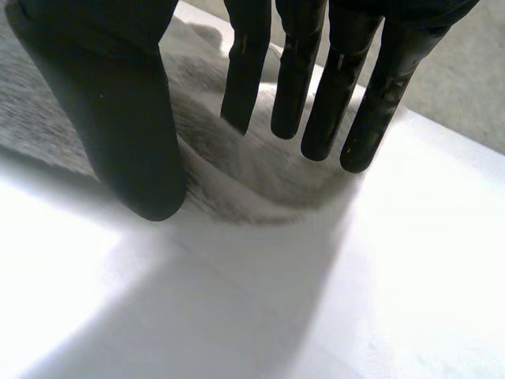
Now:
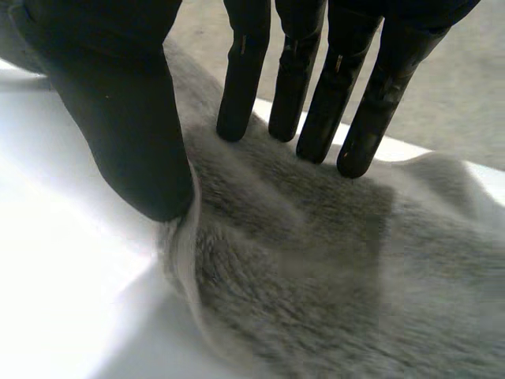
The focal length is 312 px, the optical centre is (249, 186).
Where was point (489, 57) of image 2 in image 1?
out of view
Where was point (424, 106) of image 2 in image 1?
[430, 70]
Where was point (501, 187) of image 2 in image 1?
[482, 166]
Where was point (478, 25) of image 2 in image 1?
out of view
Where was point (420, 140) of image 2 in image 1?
[419, 107]
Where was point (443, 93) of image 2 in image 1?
[452, 58]
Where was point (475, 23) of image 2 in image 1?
out of view
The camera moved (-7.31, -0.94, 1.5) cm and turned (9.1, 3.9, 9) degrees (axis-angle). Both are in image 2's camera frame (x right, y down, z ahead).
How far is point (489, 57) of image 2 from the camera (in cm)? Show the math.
Match in image 1: out of view, so can't triangulate
Depth by eye: about 50.2 cm
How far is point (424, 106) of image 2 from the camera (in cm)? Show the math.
Match in image 1: (430, 70)
Lens distortion: small
Without the rotation = (430, 70) rotated by (-9.1, -3.9, -9) degrees = (380, 104)
Shift in x = 380 - 424 = -44 px
Pixels from centre = 380 - 249 = 131 px
Depth = (focal length * move right - pixels from centre * move ahead) / shift = (312 * (-7.31) - 131 * 1.5) / (-44) = (-2280.72 - 196.5) / (-44) = -2477.22 / (-44) = 56.3 cm
